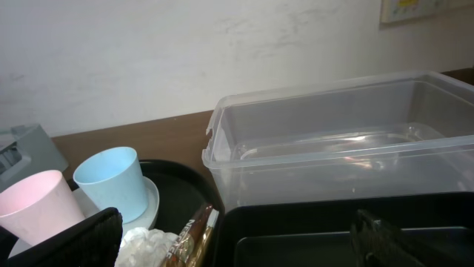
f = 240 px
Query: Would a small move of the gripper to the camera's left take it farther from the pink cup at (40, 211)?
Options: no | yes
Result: no
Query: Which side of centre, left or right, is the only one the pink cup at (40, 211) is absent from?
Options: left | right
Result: right
